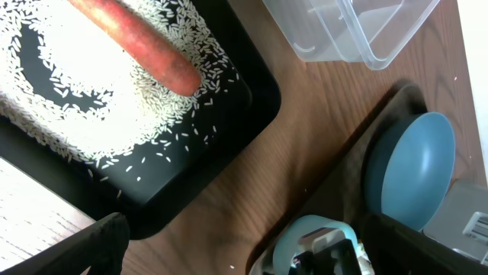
Q: Find the displacement vector from the gripper fingertips to the carrot, in metres, with components along the camera axes, x right, y down, z forward.
A: (-0.082, -0.110, 0.085)
